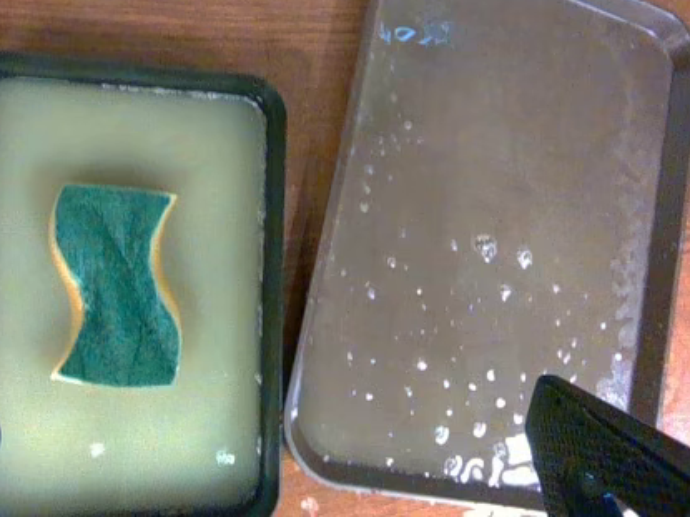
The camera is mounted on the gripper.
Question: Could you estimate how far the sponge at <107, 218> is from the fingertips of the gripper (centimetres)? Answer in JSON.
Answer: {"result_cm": 24}

